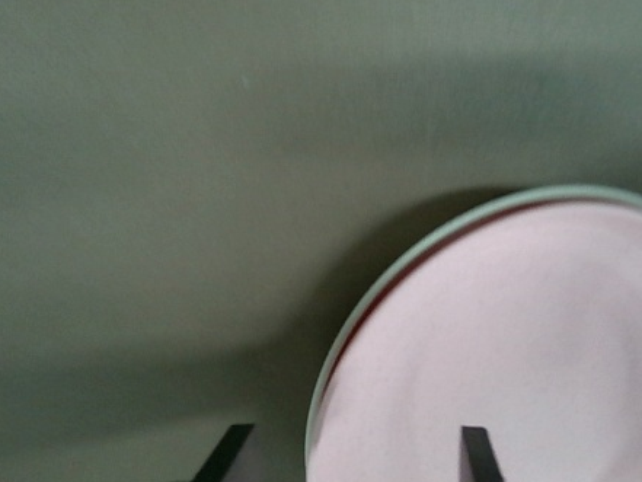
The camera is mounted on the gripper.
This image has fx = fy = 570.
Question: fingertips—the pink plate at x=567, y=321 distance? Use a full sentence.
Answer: The pink plate at x=567, y=321 sits 11.6cm from the gripper's fingertips.

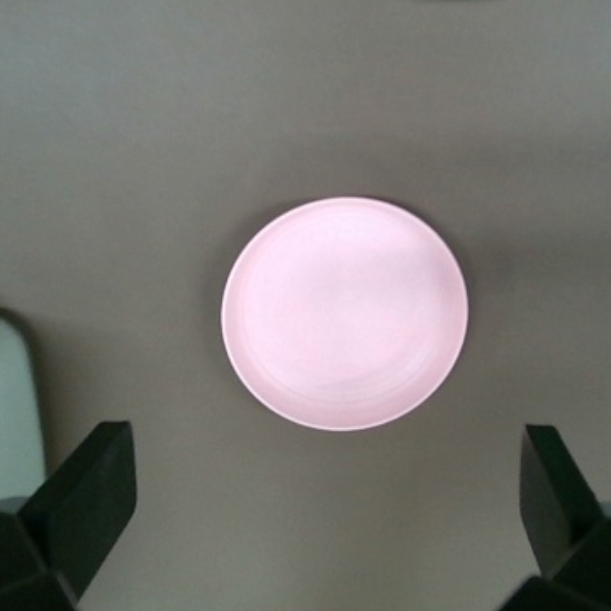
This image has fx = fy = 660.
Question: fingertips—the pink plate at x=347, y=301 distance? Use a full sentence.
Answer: The pink plate at x=347, y=301 sits 38.8cm from the gripper's fingertips.

